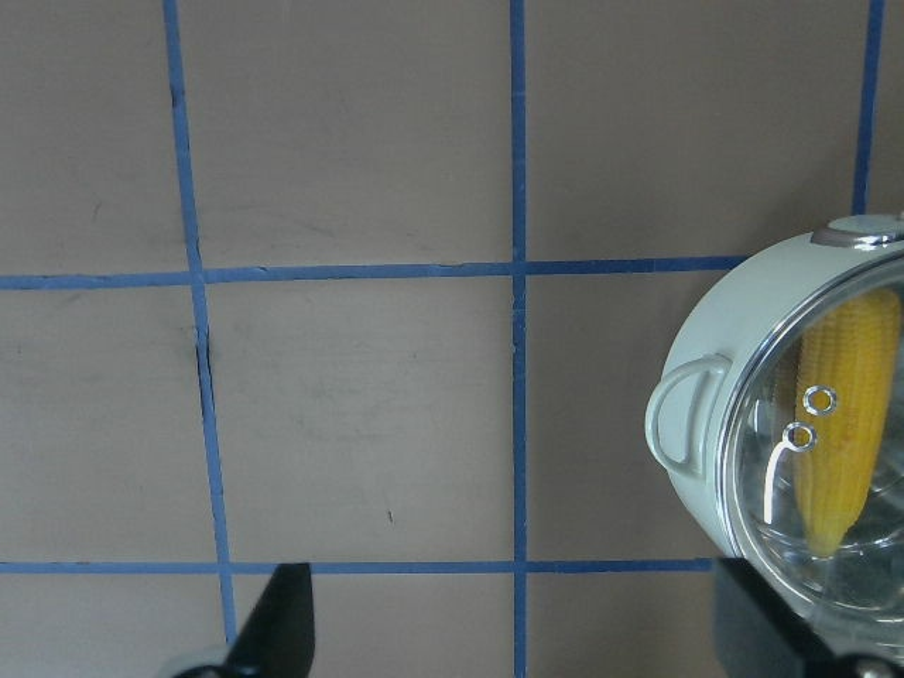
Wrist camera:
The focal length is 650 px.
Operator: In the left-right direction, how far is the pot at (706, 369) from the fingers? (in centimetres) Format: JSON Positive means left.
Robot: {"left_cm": -12.9}
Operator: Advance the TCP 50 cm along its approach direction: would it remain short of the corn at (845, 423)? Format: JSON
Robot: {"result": false}
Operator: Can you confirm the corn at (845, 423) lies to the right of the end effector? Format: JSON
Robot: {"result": true}
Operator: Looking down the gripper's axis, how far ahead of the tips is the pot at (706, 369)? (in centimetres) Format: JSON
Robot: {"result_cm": 21.1}
